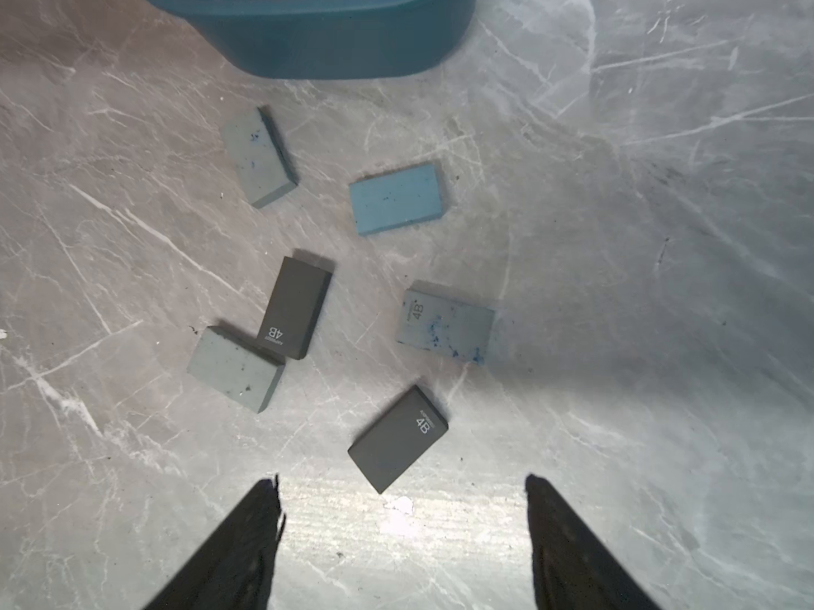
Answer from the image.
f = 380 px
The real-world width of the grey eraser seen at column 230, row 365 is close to 25 mm.
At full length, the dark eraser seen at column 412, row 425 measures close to 46 mm.
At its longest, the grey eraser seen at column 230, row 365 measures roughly 47 mm.
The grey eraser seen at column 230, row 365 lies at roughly 192 mm from the camera.
